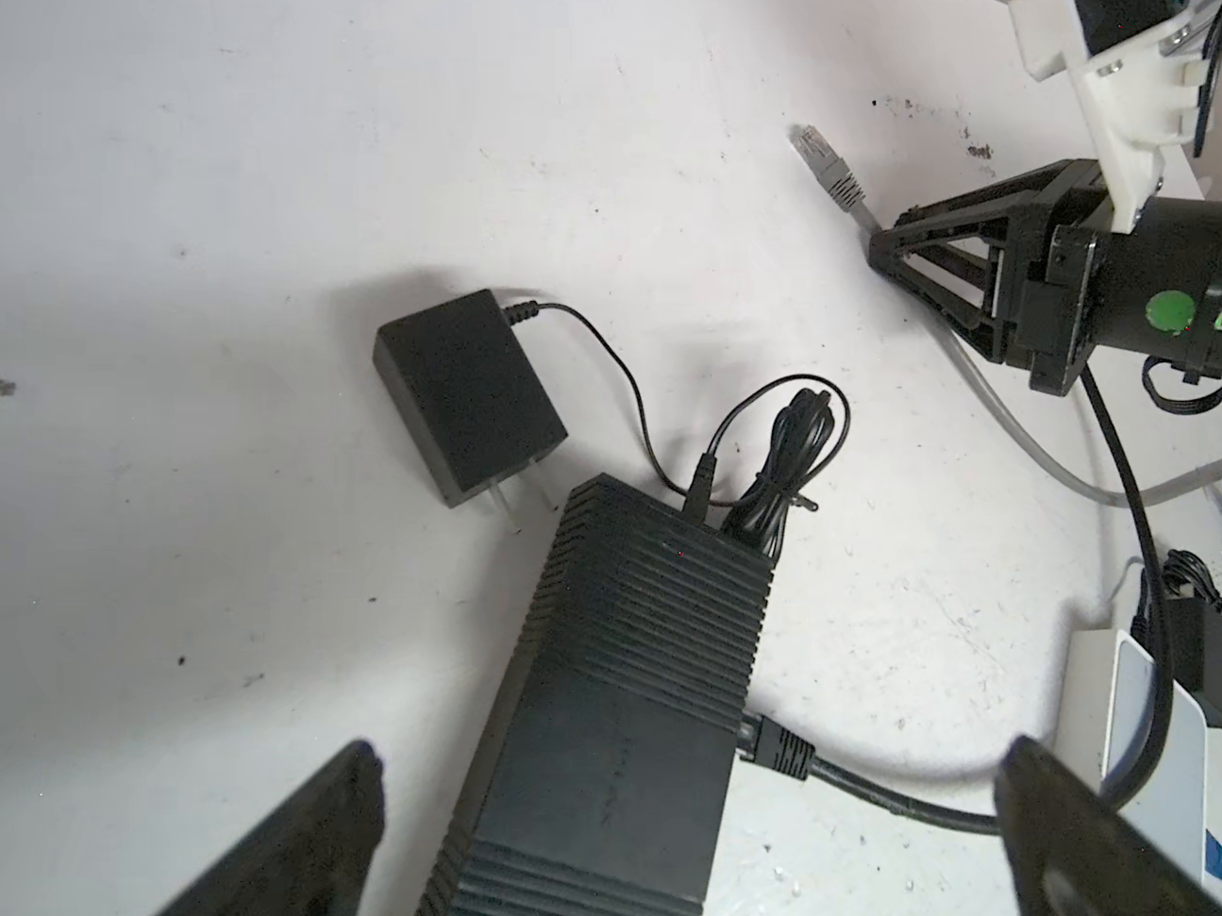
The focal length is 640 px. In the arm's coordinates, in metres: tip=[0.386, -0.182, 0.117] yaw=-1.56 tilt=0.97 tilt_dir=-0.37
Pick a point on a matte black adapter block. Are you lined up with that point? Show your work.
Matte black adapter block: pixel (455, 367)
Where the gripper would land if lowered vertically: (529, 743)
Offset right in the image: about -0.029 m
Offset up in the image: about 0.089 m
Image right, in the arm's axes = (cos(yaw), sin(yaw)) = (cos(-1.56), sin(-1.56)) = (0.011, -1.000)
Image up, in the arm's axes = (-sin(yaw), cos(yaw)) = (1.000, 0.011)
Move = offset right * image right + offset up * image up = -0.029 * (0.011, -1.000) + 0.089 * (1.000, 0.011) = (0.089, 0.030) m
Goal = tip + move = (0.386, -0.182) + (0.089, 0.030) = (0.475, -0.152) m
Length of the move = sqrt(0.089^2 + 0.030^2) = 0.094 m
Lined up (within 0.02 m)? 0.094 >= 0.02, so no
